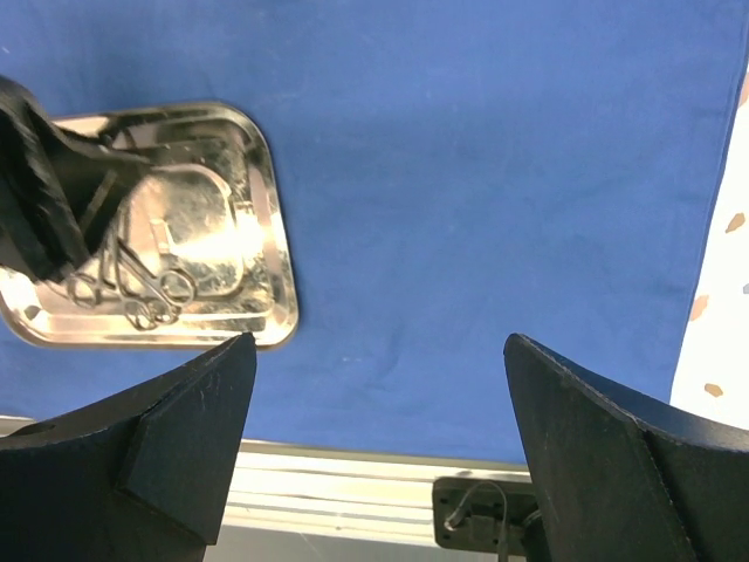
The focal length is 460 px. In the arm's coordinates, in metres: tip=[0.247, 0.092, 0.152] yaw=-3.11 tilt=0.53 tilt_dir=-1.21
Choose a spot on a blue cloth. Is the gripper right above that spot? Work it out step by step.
Blue cloth: pixel (497, 169)
Where the gripper would land: (425, 233)
Offset right in the image ≈ 0.038 m
Offset up in the image ≈ 0.039 m
Image right, in the arm's axes = (cos(yaw), sin(yaw)) = (cos(-3.11), sin(-3.11)) = (-1.000, -0.032)
Image up, in the arm's axes = (-sin(yaw), cos(yaw)) = (0.032, -1.000)
Move = offset right · image right + offset up · image up = 0.038 · (-1.000, -0.032) + 0.039 · (0.032, -1.000) = (-0.037, -0.040) m
Target = tip + move = (0.247, 0.092) + (-0.037, -0.040) = (0.210, 0.052) m
Distance to move = √((-0.037)² + (-0.040)²) = 0.054 m
Lined up (within 0.02 m)? 0.054 ≥ 0.02, so no
